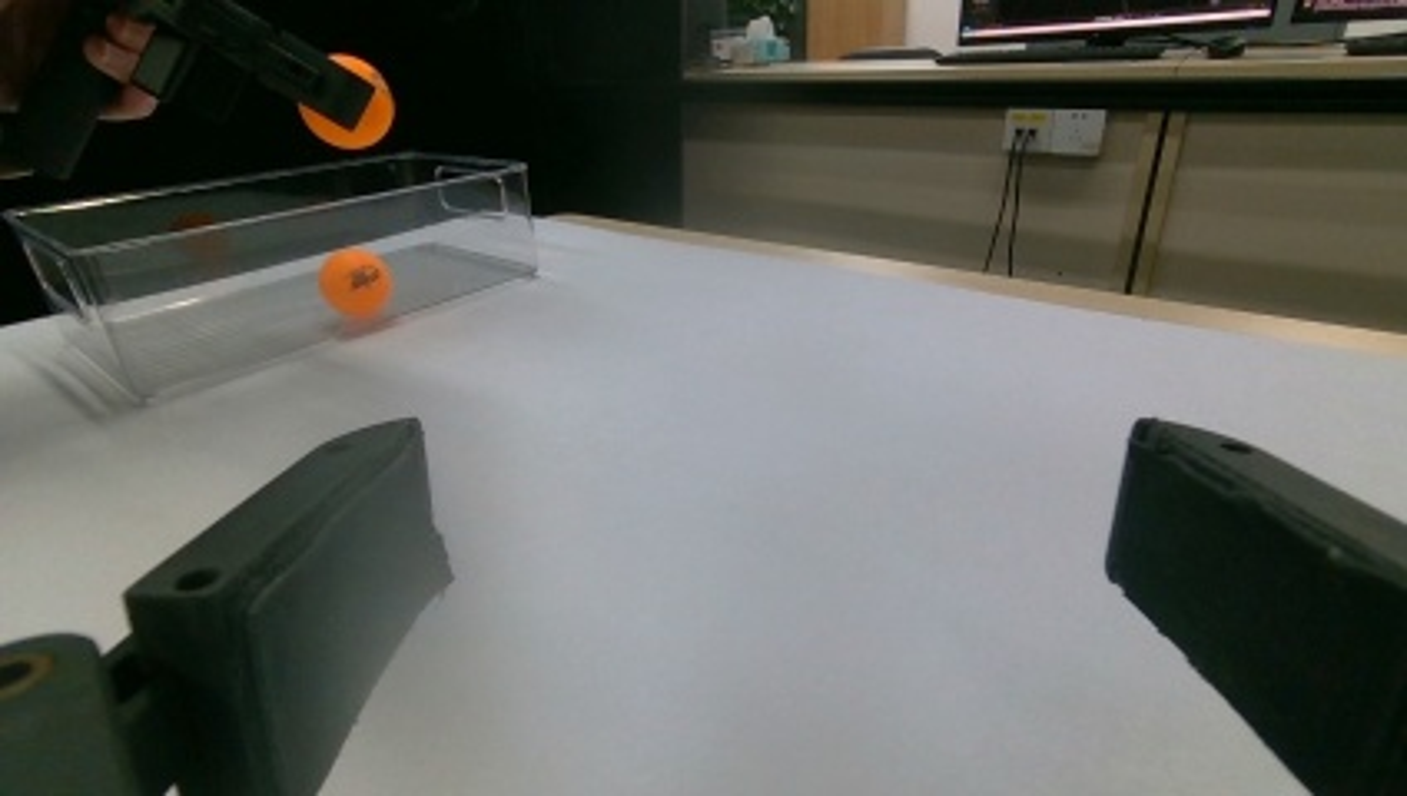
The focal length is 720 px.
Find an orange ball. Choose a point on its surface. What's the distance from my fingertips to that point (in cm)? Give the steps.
Where the fingertips would meet: at (759, 439), depth ≈ 11.2 cm
Orange ball: at (353, 276), depth ≈ 40.5 cm
Forward = object depth − fingertip depth = 40.5 − 11.2 = 29.3 cm
Right of the fingertips ≈ -20.5 cm
Down from the fingertips ≈ -7.4 cm
Total distance = √(forward² + right² + down²) = √(29.3² + (-20.5)² + (-7.4)²) = 36.5 cm
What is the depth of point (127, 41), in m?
0.294
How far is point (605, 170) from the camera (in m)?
1.280
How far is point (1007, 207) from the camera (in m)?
1.437
